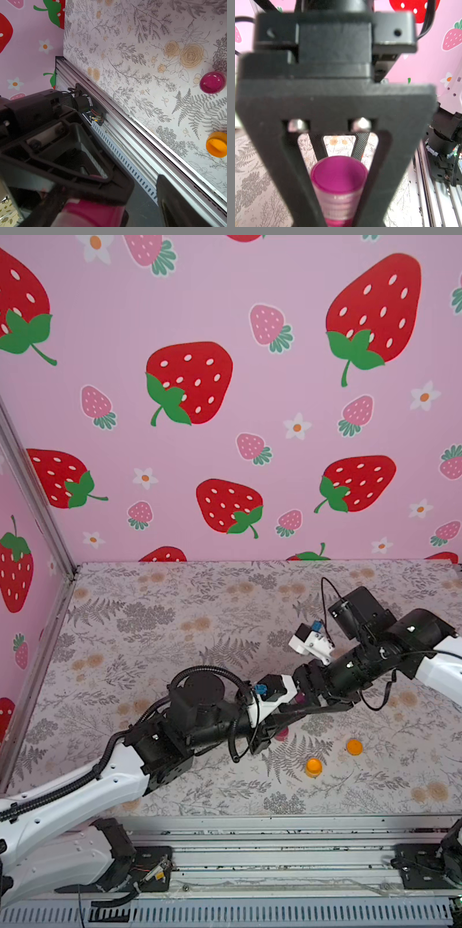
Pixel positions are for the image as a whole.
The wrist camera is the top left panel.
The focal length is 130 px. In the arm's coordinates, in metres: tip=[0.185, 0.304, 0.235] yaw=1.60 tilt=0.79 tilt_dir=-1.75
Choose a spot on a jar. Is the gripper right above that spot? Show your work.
Jar: at (96, 213)
Where the gripper would land: (195, 111)
Gap right in the picture ≈ 0.010 m (as if seen from straight overhead; perspective puts the point's pixel left of the landing spot)
Gap up in the picture ≈ 0.007 m (as if seen from straight overhead; perspective puts the point's pixel below the landing spot)
Picture right, in the arm's axes = (cos(yaw), sin(yaw)) = (cos(1.60), sin(1.60)) = (-0.029, 1.000)
Picture up, in the arm's axes = (-sin(yaw), cos(yaw)) = (-1.000, -0.029)
Move = gap right · picture right + gap up · picture up = 0.010 · (-0.029, 1.000) + 0.007 · (-1.000, -0.029) = (-0.007, 0.010) m
Target = tip + move = (0.185, 0.304) + (-0.007, 0.010) = (0.178, 0.314) m
Distance to move = √((-0.007)² + 0.010²) = 0.012 m
Lined up (within 0.02 m)? 0.012 < 0.02, so yes
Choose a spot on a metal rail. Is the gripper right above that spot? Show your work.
Metal rail: at (139, 137)
Where the gripper would land: (195, 111)
Gap right in the picture ≈ -0.126 m
Gap up in the picture ≈ -0.106 m
Picture right, in the arm's axes = (cos(yaw), sin(yaw)) = (cos(1.60), sin(1.60)) = (-0.029, 1.000)
Picture up, in the arm's axes = (-sin(yaw), cos(yaw)) = (-1.000, -0.029)
Move = gap right · picture right + gap up · picture up = -0.126 · (-0.029, 1.000) + (-0.106) · (-1.000, -0.029) = (0.110, -0.123) m
Target = tip + move = (0.185, 0.304) + (0.110, -0.123) = (0.295, 0.181) m
Distance to move = √(0.110² + (-0.123)²) = 0.165 m
Lined up (within 0.02 m)? 0.165 ≥ 0.02, so no
